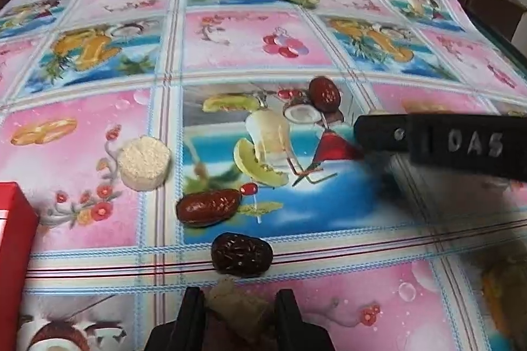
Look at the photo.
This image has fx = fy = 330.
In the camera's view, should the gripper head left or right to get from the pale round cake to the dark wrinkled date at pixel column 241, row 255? right
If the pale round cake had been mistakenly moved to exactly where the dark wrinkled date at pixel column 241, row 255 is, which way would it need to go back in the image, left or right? left
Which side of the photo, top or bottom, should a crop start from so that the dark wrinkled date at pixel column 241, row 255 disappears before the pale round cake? bottom
